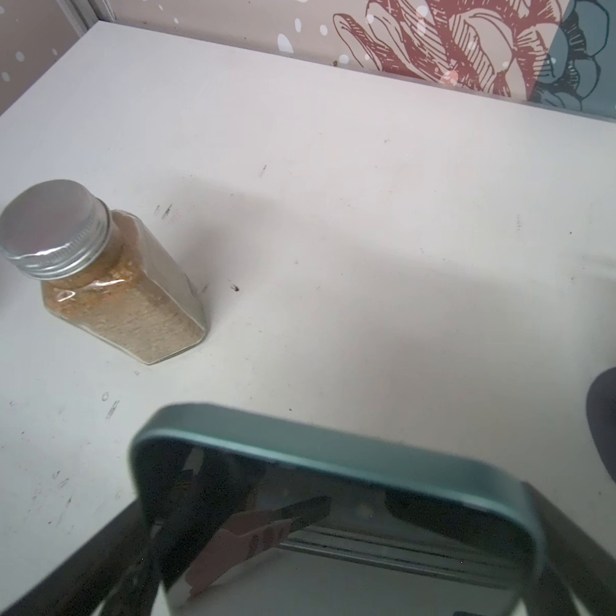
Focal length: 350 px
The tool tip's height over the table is 124 millimeters.
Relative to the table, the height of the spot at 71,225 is 114 millimeters.
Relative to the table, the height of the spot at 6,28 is 18 millimeters.
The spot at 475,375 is 0 millimeters above the table.
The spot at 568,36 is 36 millimeters above the table.
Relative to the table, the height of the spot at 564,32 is 38 millimeters.
